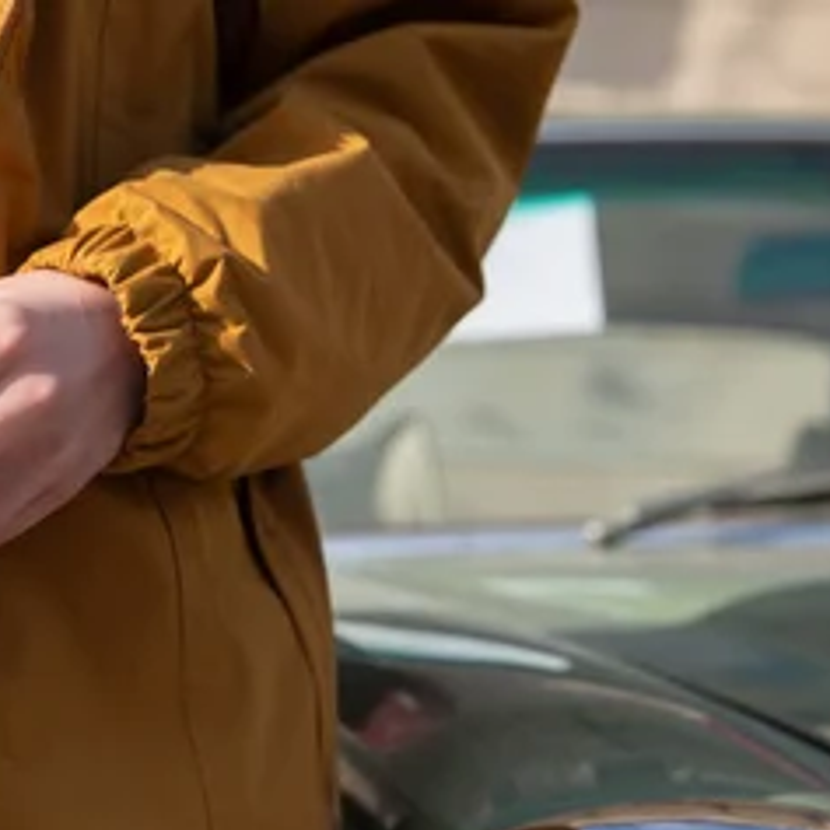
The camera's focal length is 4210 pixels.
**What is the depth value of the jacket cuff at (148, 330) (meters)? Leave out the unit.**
1.25

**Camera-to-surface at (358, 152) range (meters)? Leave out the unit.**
1.31

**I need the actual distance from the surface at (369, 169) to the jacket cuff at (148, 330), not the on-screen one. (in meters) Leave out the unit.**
0.11

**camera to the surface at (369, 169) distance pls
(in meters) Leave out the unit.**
1.31

